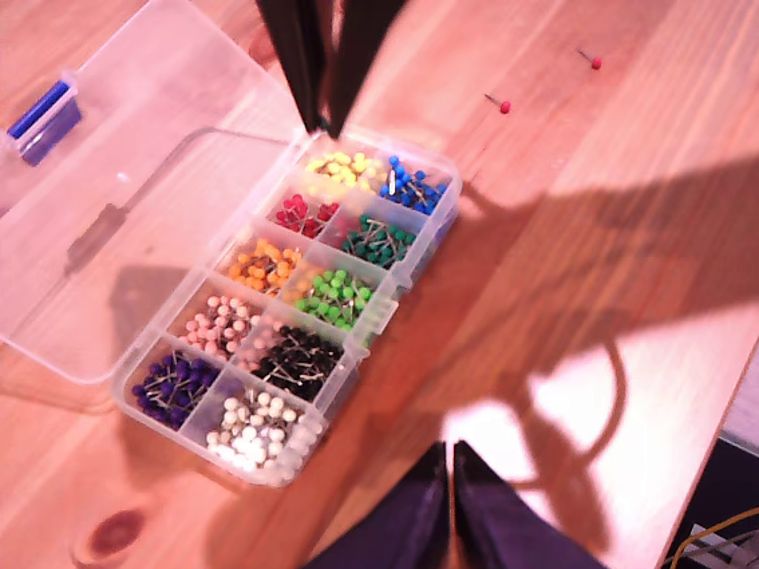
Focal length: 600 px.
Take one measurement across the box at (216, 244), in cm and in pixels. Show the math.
Real span ~ 12.6 cm
Edges: (21, 126), (373, 339)
Span in the image = sqrt((373 - 21)**2 + (339 - 126)**2) = 411 px
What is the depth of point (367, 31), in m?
0.132
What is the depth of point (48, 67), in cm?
28.2
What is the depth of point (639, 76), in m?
0.249
